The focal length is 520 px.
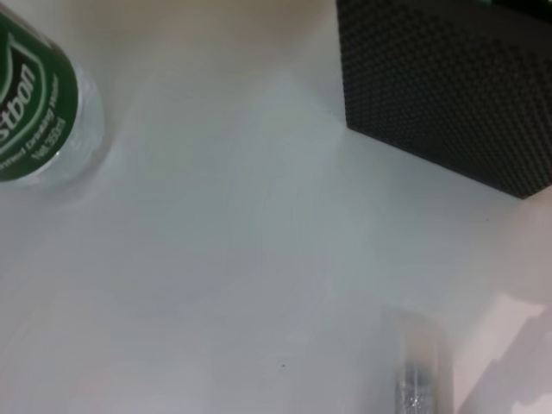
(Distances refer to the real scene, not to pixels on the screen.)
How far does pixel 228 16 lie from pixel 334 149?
0.239 ft

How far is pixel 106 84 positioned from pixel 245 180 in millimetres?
74

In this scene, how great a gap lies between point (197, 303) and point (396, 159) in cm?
9.4

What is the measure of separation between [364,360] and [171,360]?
2.88 inches

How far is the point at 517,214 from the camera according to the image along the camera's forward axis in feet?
0.624

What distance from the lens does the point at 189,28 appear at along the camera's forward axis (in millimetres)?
221

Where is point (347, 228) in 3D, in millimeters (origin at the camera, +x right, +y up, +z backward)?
(25, -8, -199)

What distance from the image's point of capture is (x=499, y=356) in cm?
18.4

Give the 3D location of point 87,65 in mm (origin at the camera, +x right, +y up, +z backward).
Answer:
(-83, 61, -226)

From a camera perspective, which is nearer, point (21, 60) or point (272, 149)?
point (21, 60)

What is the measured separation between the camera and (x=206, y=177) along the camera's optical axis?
0.210 m

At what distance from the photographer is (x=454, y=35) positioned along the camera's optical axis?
10.7 cm

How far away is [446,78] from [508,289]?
0.094m

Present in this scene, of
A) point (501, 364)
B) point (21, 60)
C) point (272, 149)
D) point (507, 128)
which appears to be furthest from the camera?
point (272, 149)

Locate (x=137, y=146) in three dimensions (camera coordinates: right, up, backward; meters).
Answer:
(-0.060, 0.026, -0.217)

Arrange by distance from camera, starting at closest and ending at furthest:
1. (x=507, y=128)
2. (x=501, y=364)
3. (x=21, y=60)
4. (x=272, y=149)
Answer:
(x=507, y=128), (x=21, y=60), (x=501, y=364), (x=272, y=149)

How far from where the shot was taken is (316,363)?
193 millimetres

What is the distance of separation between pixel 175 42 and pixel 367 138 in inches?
3.58

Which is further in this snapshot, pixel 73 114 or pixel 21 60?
pixel 73 114

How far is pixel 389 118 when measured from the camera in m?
0.171

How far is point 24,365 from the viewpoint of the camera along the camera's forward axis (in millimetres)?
210

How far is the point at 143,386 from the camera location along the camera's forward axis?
201 mm

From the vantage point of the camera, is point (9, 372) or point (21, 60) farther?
point (9, 372)
